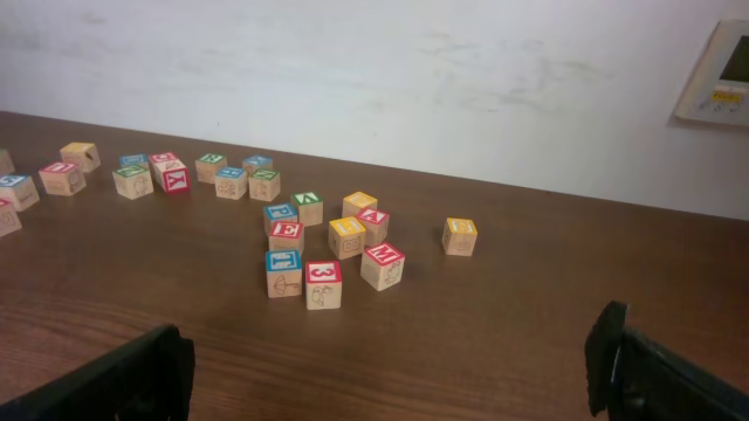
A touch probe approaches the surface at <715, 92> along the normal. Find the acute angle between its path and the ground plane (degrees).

2°

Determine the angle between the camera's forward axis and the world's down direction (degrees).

60°

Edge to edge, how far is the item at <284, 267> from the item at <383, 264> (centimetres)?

6.1 centimeters

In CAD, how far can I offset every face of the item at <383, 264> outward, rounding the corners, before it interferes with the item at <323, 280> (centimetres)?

3.2 centimeters

